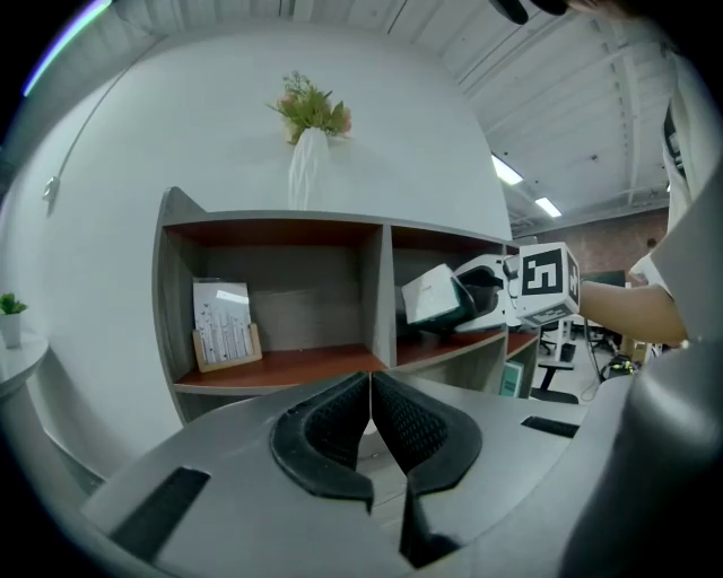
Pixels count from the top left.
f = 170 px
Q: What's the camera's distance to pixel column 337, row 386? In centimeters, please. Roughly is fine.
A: 8 cm.
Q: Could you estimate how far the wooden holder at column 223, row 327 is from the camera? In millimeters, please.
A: 226 mm.
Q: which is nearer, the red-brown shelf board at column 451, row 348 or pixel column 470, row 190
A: The red-brown shelf board at column 451, row 348.
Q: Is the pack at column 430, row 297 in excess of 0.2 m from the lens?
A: Yes.
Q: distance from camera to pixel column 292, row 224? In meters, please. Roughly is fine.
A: 0.21 m.
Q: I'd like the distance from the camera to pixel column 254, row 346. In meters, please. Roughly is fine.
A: 0.25 m.
